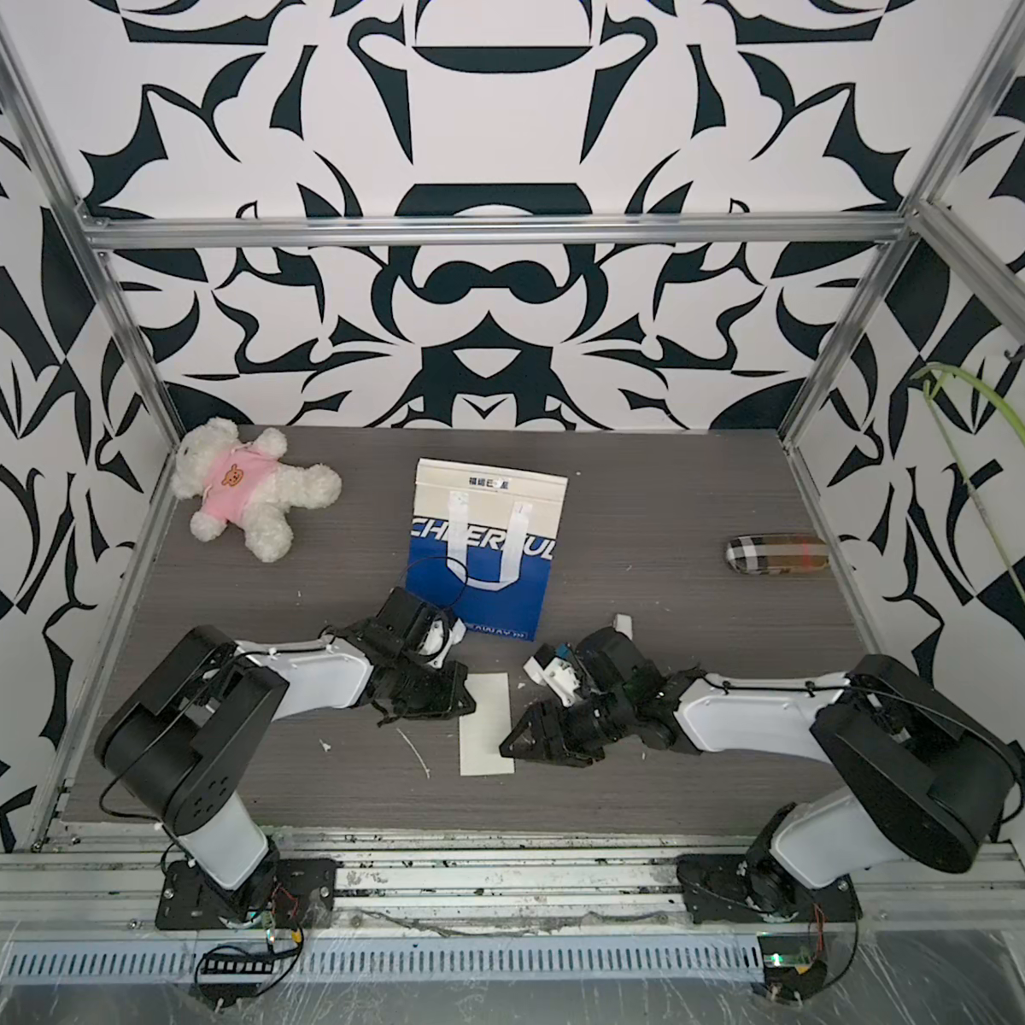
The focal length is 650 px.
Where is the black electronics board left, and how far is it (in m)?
(220, 963), 0.736 m
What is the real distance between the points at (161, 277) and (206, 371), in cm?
19.4
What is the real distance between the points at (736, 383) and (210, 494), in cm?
94.9
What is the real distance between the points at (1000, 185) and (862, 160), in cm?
16.4
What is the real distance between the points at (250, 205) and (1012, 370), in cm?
101.5
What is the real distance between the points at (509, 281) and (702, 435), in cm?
52.3
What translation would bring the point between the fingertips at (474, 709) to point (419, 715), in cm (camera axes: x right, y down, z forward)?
-7.1, -1.4, -6.7
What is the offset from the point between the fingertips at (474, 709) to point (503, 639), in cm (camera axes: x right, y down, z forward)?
4.3, -8.7, 4.1
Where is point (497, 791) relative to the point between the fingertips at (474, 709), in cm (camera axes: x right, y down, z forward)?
2.8, 8.6, -5.9
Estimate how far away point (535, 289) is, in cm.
104.3
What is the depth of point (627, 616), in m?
0.964
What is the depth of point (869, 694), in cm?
51.8
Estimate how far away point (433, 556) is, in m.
0.873
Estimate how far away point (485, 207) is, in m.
0.939
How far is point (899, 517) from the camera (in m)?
0.976
